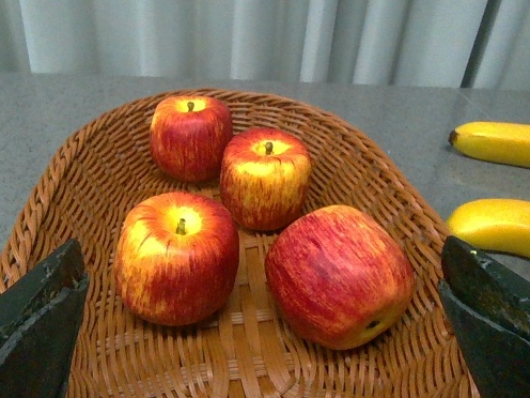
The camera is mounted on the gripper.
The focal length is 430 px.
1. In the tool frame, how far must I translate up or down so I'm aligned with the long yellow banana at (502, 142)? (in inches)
For the arm to point straight at the long yellow banana at (502, 142), its up/down shift in the gripper frame is 5.3 in down.
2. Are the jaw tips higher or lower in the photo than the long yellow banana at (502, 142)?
In the photo, the jaw tips appear lower than the long yellow banana at (502, 142).
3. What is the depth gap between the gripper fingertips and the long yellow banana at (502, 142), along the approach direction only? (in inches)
The approach depth from the fingertips to the long yellow banana at (502, 142) is about 11.6 in.
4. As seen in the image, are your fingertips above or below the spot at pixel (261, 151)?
In the image, the fingertips are below the spot at pixel (261, 151).
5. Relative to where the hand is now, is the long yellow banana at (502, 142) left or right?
Relative to the end effector, the long yellow banana at (502, 142) falls on the right.
